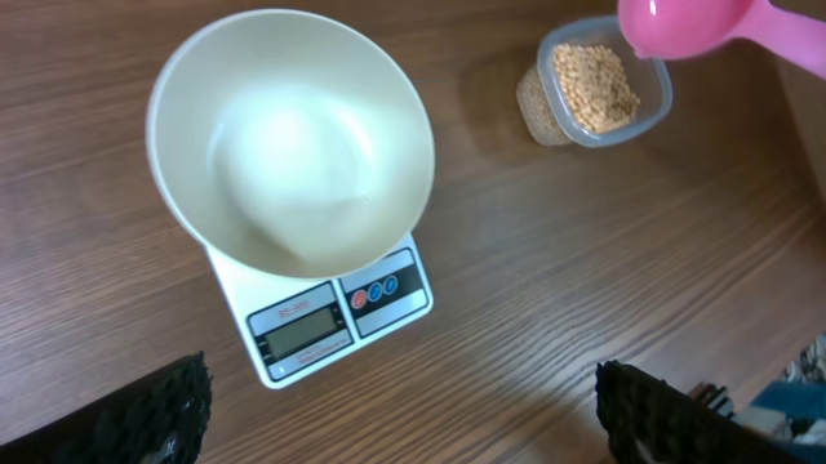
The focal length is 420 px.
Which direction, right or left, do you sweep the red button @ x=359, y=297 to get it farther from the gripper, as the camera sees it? Left.
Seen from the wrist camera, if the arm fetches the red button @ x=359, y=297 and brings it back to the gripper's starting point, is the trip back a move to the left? No.
